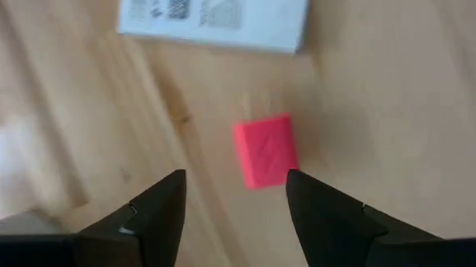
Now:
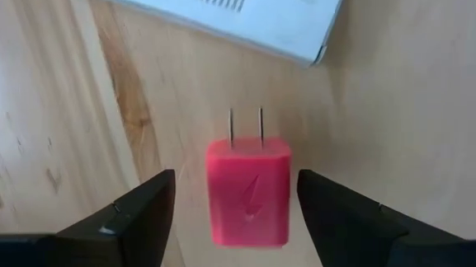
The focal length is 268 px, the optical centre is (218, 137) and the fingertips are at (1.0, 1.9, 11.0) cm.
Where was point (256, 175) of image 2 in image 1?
[268, 133]
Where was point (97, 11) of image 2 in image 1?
[145, 49]
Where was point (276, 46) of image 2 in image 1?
[268, 45]
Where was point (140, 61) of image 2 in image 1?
[178, 77]
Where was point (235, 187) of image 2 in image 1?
[256, 145]
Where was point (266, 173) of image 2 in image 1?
[275, 130]
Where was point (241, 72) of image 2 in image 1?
[248, 69]
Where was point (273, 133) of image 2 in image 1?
[280, 109]
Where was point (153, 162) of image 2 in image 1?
[195, 148]
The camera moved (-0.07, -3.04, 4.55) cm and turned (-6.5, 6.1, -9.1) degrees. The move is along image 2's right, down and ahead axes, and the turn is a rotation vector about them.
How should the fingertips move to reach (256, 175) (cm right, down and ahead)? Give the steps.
Same point in image 1: (268, 133)
Lens distortion: small
Corrected for the turn = (268, 133) rotated by (6.5, -6.1, 9.1) degrees = (242, 108)
Disparity in y = 108 - 175 = -67 px
Pixels from centre = 108 - 137 = -29 px
Depth = (focal length * move down - pixels from centre * move ahead) / disparity = (268 * (-3.04) - (-29) * 4.55) / (-67) = (-814.72 - (-131.95)) / (-67) = -682.77 / (-67) = 10.2 cm
Right of the camera = (x - centre x) * depth / focal length = (256 - 218) * 10.2 / 268 = 1.4 cm
Down from the camera = (y - centre y) * depth / focal length = (175 - 137) * 10.2 / 268 = 1.4 cm
From the fingertips = (right, down, depth) - fingertips = (1.4, 1.4, 10.2) - (1.0, 1.9, 11.0) = (0.4, -0.5, -0.8) cm
Between the fingers? yes
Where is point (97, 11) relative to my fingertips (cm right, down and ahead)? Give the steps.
Same point in image 1: (145, 49)
Lens distortion: small
Corrected for the turn = (145, 49) rotated by (6.5, -6.1, 9.1) degrees = (128, -4)
Disparity in x = 128 - 97 = 31 px
Pixels from centre = 128 - 218 = -90 px
Depth = (focal length * move right - pixels from centre * move ahead) / disparity = (268 * (-0.07) - (-90) * 4.55) / 31 = (-18.76 - (-409.5)) / 31 = 390.74 / 31 = 12.6 cm
Right of the camera = (x - centre x) * depth / focal length = (97 - 218) * 12.6 / 268 = -5.7 cm
Down from the camera = (y - centre y) * depth / focal length = (11 - 137) * 12.6 / 268 = -5.9 cm
From the fingertips = (right, down, depth) - fingertips = (-5.7, -5.9, 12.6) - (1.0, 1.9, 11.0) = (-6.7, -7.8, 1.6) cm
Between the fingers? no
